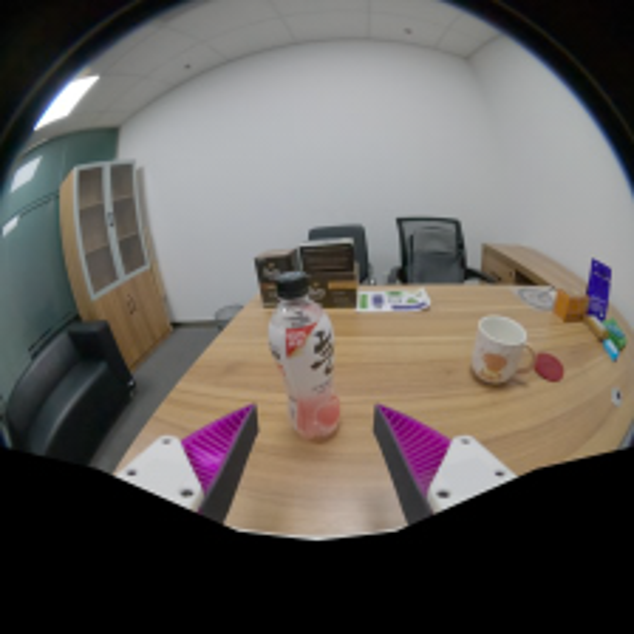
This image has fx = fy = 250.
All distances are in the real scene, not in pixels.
distance from the point at <264, 267> to the point at <225, 123> is roughly one hundred seventy-one centimetres
Of the point at <290, 179> and the point at <264, 267>, nearest the camera position is the point at <264, 267>.
Weighing the point at <227, 516> against the point at <225, 123> for camera distance, the nearer is the point at <227, 516>.
Measured in 3D, the distance from the point at <134, 244> to the point at <394, 287> is two hundred nineteen centimetres.
Of the point at <394, 287> and the point at <157, 205>, the one nearer the lens is the point at <394, 287>.
From where the picture was taken, the point at <134, 244> is about one hundred seventy centimetres away.
The point at <227, 516> lies at a distance from the point at <290, 179> of about one hundred eighty-five centimetres.
